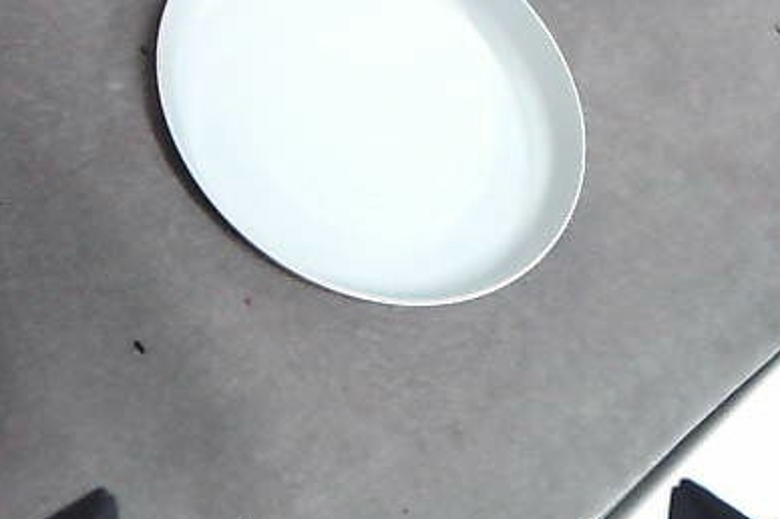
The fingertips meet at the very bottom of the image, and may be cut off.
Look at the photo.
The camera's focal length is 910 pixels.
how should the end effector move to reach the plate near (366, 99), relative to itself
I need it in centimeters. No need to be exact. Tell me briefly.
Should be 1 centimetre left, 1 centimetre up and 29 centimetres forward.
